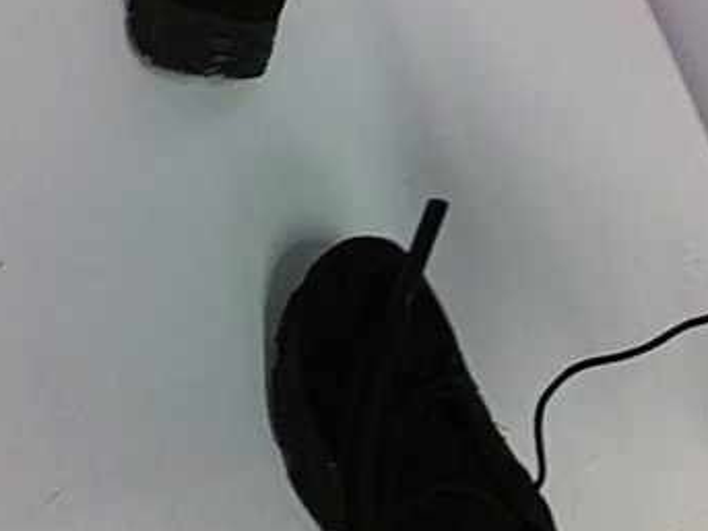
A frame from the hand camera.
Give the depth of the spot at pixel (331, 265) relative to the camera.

37.4 cm.

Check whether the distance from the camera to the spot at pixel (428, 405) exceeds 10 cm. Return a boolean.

True

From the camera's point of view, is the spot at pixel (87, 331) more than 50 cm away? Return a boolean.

False

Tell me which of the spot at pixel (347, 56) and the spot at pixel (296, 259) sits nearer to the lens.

The spot at pixel (296, 259).

